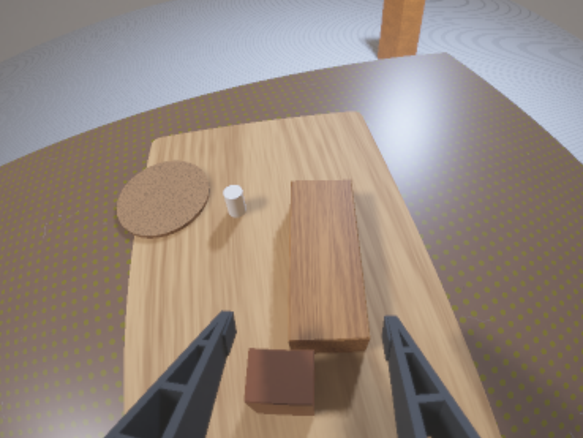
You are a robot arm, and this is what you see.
(1) Find the real distance, not the image one, between the coaster at x=163, y=200 and the block at x=326, y=269. Give it in centimetres.
Solution: 16.8 centimetres.
(2) Is the block at x=326, y=269 less than 40 centimetres away from where the picture was taken?
Solution: Yep.
(3) Which one is farther, camera-wise: the cap at x=234, y=201 or the spot at x=228, y=399?
Solution: The cap at x=234, y=201.
(4) How much distance separates the camera from the spot at x=506, y=328 (centimetres)?
Solution: 21.8 centimetres.
(5) Distance of the spot at x=365, y=41 from camera < 100 centimetres?
Solution: Nope.
(6) Seen from the camera, which is farther off, the coaster at x=163, y=200 or the spot at x=375, y=388?
Solution: The coaster at x=163, y=200.
